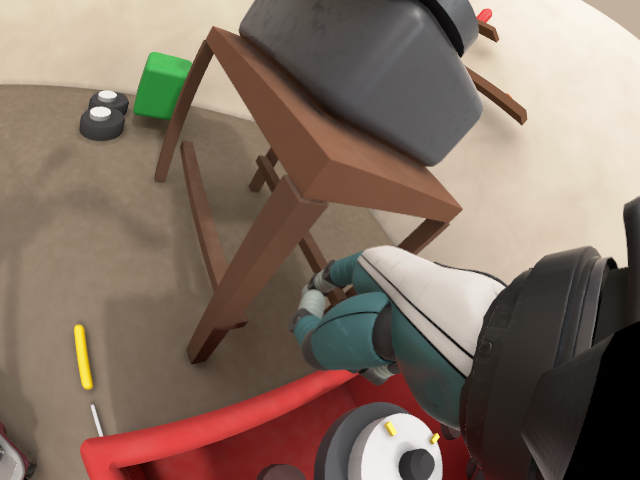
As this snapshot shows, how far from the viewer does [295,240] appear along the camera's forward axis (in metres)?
0.363

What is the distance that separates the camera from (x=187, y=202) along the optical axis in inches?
41.36

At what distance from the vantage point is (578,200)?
1.025 metres

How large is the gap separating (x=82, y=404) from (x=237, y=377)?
0.474 metres

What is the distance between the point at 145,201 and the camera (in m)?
0.909

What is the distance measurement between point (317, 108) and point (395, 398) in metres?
0.813

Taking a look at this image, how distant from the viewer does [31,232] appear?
501 mm

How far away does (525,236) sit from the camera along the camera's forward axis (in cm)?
129.1

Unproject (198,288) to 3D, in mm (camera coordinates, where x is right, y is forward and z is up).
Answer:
(-416, 831, -166)

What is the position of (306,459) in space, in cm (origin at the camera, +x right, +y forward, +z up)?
(-3.9, 58.5, -64.0)

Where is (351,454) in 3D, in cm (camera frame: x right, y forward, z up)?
(3.5, 22.5, -23.8)

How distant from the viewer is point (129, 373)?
1.689 ft

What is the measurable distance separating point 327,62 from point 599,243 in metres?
1.752

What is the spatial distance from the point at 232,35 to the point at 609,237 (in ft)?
6.853

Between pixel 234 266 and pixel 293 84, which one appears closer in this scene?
pixel 234 266

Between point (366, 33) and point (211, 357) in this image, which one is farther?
point (211, 357)

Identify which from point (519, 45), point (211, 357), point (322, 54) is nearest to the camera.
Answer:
point (322, 54)

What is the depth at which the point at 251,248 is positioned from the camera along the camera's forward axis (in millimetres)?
372

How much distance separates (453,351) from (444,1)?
1.422ft

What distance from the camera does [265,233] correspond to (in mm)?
346

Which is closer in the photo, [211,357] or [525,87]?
[211,357]

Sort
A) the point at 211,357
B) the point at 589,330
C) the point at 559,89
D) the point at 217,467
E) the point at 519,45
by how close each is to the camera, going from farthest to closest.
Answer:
1. the point at 519,45
2. the point at 559,89
3. the point at 211,357
4. the point at 217,467
5. the point at 589,330

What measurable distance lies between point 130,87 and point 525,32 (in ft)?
9.265
